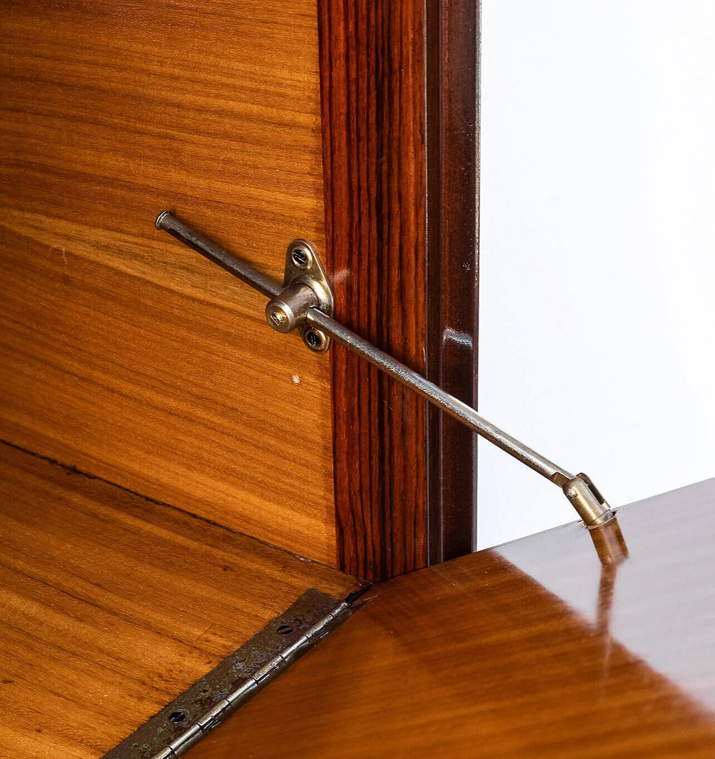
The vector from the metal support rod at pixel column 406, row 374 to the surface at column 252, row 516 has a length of 16.1 centimetres.
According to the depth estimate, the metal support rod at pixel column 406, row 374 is 62.5 centimetres from the camera.
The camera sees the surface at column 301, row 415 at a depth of 69.9 centimetres.
